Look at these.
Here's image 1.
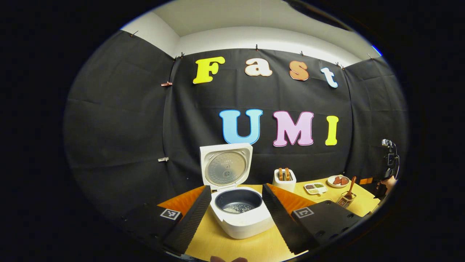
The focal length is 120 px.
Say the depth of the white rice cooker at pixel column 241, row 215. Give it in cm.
~28.4 centimetres
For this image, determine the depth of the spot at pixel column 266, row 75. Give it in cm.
~84.8 centimetres
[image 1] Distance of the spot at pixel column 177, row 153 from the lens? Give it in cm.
~90.0 centimetres
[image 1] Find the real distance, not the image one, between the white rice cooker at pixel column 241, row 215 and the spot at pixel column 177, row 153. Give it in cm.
~80.2 centimetres
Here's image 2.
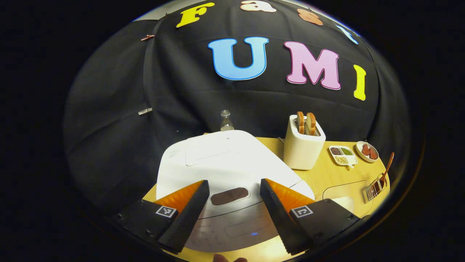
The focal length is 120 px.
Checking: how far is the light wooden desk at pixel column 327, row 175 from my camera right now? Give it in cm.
~30.0 centimetres
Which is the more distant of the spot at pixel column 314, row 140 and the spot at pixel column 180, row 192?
The spot at pixel column 314, row 140
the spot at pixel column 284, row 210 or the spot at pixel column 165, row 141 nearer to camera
The spot at pixel column 284, row 210
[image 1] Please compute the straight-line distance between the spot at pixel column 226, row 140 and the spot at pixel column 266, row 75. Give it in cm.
~70.5 centimetres
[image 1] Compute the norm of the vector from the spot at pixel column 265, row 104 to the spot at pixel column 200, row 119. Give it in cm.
~53.2 centimetres
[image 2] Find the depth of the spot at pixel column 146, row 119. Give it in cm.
~64.0 centimetres
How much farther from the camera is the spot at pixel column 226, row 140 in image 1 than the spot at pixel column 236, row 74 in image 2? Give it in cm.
35.7 centimetres
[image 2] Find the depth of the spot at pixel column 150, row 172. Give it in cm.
~67.1 centimetres
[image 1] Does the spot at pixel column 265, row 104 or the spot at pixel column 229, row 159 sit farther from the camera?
The spot at pixel column 265, row 104
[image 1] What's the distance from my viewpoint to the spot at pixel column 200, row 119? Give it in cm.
~91.1 centimetres
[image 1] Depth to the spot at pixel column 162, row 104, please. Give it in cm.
~85.1 centimetres
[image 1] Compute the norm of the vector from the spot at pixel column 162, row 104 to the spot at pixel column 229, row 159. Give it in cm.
~82.0 centimetres
